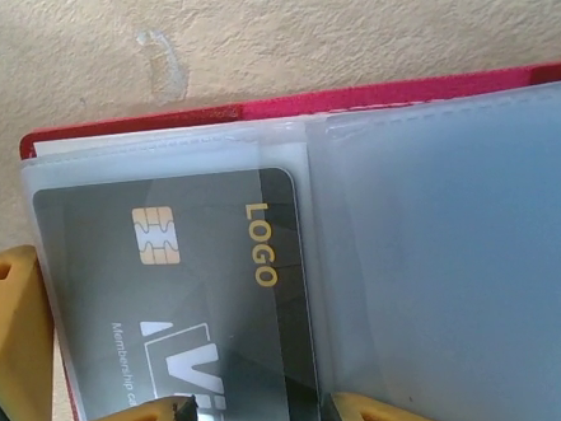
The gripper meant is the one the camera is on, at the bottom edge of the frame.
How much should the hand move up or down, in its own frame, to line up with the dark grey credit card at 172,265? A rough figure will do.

The TCP, moving up or down in the tool frame to center on the dark grey credit card at 172,265, needs to go 3 cm up.

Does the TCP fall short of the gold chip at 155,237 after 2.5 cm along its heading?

no

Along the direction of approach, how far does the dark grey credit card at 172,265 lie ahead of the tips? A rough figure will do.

For the fingertips to be even with the dark grey credit card at 172,265, the arm must advance 1 cm.

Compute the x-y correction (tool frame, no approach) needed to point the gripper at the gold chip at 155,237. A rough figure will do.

The sideways and vertical offset from the gripper's axis to the gold chip at 155,237 is 2 cm to the left and 3 cm up.

